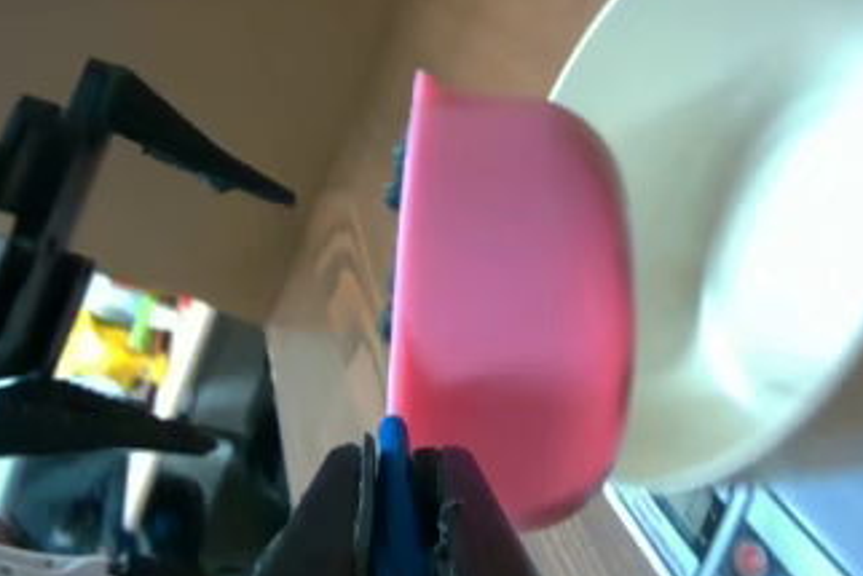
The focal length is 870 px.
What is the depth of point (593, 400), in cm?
12.0
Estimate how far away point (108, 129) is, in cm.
31.5
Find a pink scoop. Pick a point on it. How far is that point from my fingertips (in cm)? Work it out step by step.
Where the fingertips would meet: pixel (402, 488), depth ≈ 9.5 cm
Pink scoop: pixel (510, 346), depth ≈ 11.8 cm
Forward = object depth - fingertip depth = 11.8 - 9.5 = 2.3 cm
Right of the fingertips ≈ 1.5 cm
Down from the fingertips ≈ -1.1 cm
Total distance = √(forward² + right² + down²) = √(2.3² + 1.5² + (-1.1)²) = 3.0 cm
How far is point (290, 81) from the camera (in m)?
0.990
